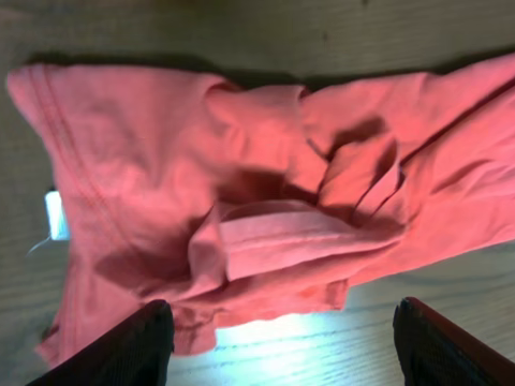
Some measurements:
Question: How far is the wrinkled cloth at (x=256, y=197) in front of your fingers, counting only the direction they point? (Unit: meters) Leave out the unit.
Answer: 0.145

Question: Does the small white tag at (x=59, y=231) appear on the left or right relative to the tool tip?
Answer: left

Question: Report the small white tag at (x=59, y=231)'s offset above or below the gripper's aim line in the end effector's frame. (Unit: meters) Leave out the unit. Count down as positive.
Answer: 0.050

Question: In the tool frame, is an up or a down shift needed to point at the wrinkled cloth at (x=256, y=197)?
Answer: down

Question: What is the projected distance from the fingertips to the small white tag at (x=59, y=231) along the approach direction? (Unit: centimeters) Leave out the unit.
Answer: 12.2

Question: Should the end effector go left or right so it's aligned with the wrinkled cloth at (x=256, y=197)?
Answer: left

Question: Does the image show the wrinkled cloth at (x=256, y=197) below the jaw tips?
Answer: no

